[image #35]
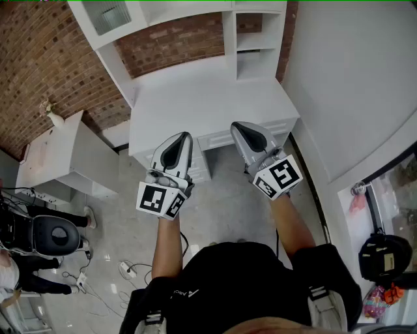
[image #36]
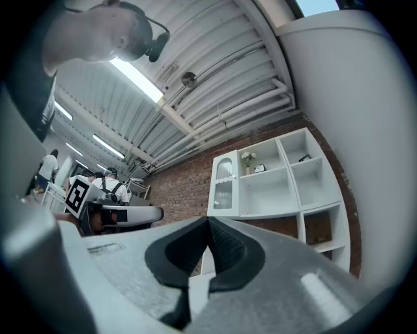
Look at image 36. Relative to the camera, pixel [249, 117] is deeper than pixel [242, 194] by 17.6 inches.
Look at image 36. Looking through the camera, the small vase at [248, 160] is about 36.0 inches away.
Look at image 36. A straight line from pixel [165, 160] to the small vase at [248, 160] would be 87.6 inches long.
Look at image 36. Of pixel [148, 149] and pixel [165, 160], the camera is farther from pixel [148, 149].
